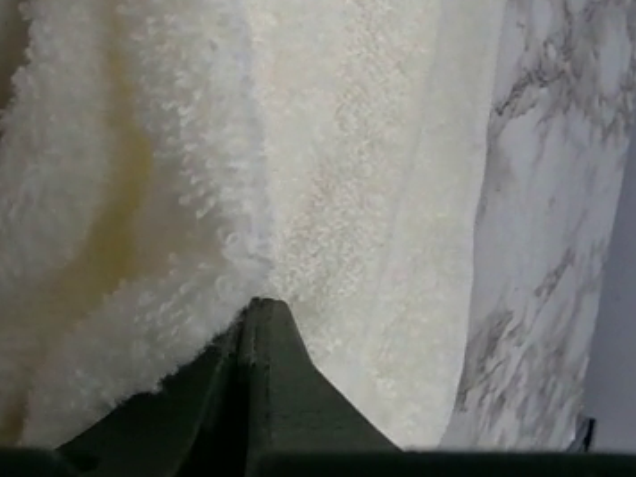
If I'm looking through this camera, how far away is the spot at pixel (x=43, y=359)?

101 millimetres.

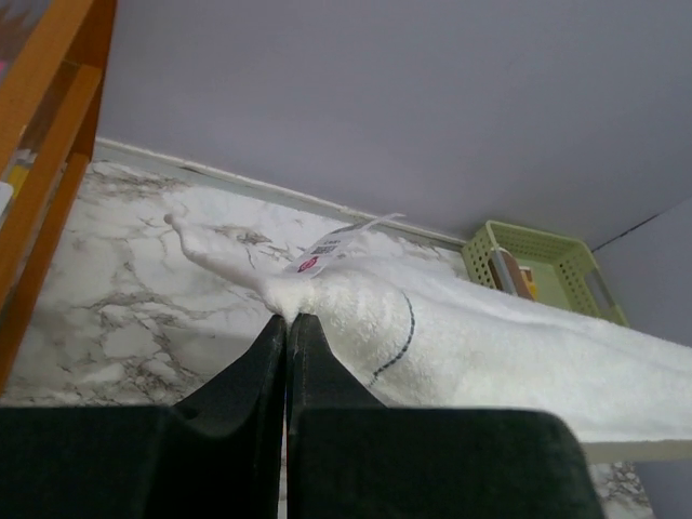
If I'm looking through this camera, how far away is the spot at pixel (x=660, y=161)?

789 millimetres.

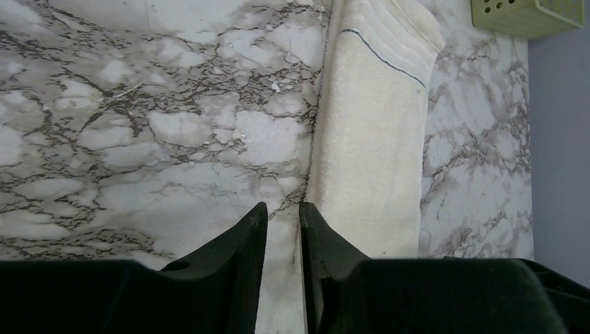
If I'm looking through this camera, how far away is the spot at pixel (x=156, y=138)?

188 millimetres.

